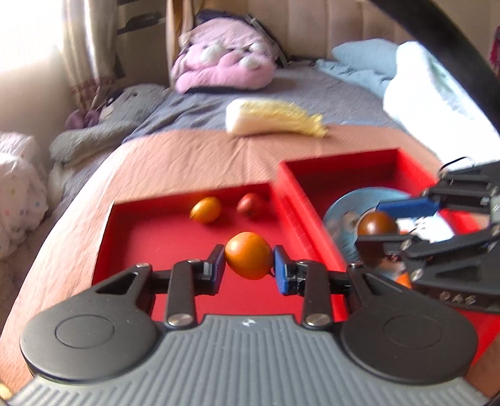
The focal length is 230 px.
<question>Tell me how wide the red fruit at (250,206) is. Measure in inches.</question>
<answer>Looks like 1.3 inches.</answer>
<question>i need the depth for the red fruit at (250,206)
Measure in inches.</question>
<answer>The red fruit at (250,206) sits about 12.3 inches away.</answer>
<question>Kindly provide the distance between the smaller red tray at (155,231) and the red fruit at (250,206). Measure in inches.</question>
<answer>Around 5.4 inches, point to point.</answer>
